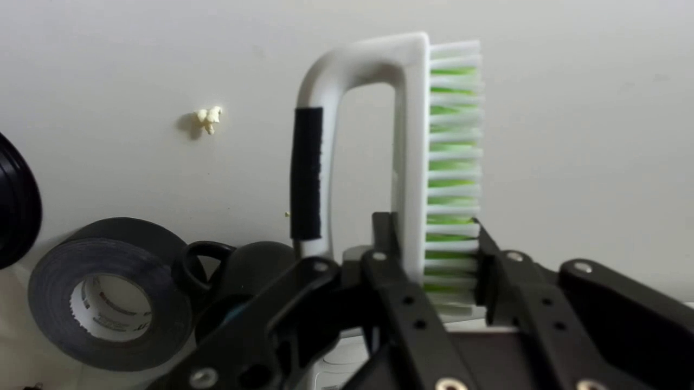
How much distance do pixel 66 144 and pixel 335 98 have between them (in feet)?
1.164

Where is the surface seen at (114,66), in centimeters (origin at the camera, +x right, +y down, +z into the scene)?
(-20.7, -11.5, 35.2)

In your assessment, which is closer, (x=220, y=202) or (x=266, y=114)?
(x=266, y=114)

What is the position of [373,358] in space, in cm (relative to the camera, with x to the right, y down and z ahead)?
(0.5, 3.6, 8.8)

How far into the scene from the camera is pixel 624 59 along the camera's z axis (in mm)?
354

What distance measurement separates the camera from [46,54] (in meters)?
0.348

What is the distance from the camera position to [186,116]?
14.46 inches

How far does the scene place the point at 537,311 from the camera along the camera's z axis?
0.093m

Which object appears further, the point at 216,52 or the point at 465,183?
the point at 216,52

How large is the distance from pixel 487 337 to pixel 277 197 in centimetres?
32.1

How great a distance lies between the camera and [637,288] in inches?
4.34

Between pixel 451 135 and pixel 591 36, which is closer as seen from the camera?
pixel 451 135

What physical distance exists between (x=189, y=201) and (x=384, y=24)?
250 mm

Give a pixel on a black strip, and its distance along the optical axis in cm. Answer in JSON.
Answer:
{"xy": [307, 173], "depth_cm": 13.6}

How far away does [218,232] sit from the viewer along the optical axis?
1.341 feet

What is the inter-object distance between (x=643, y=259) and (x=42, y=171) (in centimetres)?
62.0

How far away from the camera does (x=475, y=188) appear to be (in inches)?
5.32

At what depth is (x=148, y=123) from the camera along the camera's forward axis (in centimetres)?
36.9
